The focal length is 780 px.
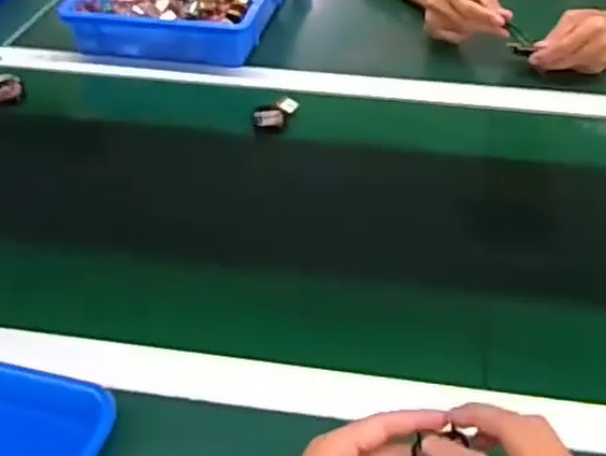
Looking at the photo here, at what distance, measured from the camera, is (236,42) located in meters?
0.93

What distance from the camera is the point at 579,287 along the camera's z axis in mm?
1272

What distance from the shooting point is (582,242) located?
124.9cm

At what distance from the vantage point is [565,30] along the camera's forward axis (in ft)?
2.90

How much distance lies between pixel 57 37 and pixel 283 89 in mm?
400

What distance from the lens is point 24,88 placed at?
923 mm

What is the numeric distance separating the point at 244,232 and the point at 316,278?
0.316 feet

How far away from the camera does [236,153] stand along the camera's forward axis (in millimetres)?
851

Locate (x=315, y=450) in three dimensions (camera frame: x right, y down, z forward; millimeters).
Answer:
(9, 135, 497)

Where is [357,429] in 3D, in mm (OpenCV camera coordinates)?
(35, 124, 502)

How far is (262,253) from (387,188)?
0.17m

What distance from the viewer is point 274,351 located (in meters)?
0.85

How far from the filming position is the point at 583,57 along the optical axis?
34.46 inches

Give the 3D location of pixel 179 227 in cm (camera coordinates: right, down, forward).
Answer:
(-12.4, -0.3, 81.3)

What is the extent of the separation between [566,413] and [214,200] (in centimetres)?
40.1

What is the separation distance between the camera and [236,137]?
0.86 m

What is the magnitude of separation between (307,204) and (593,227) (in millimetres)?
597

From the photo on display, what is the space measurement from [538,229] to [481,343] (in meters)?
0.23
